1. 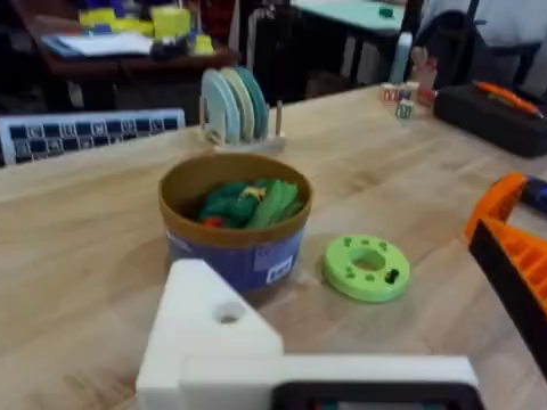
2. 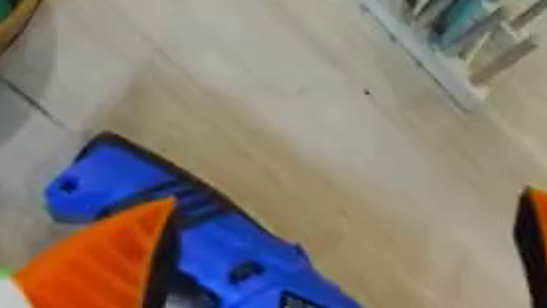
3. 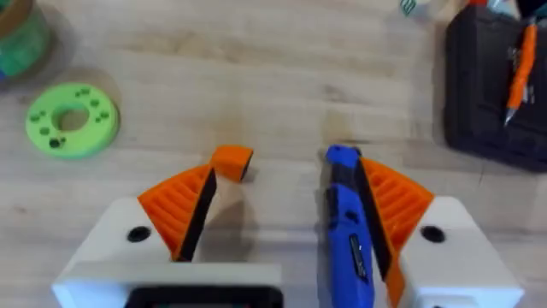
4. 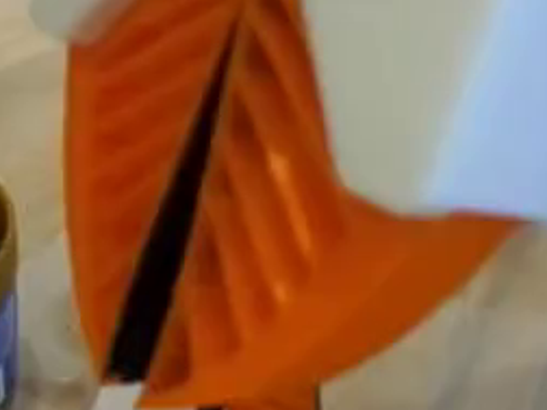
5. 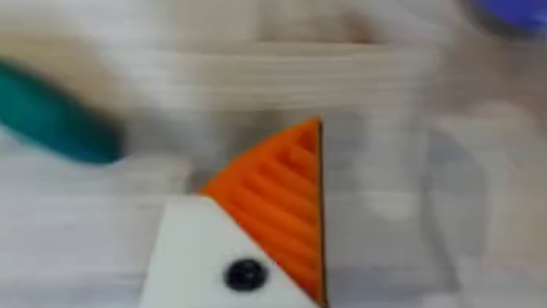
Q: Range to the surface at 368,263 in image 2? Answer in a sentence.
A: That's 15.5 inches.
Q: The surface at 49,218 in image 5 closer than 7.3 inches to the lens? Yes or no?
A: no
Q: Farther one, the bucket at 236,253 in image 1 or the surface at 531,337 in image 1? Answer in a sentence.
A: The bucket at 236,253 in image 1 is the farther one.
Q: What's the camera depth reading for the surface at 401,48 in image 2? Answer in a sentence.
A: The depth is 18.0 inches.
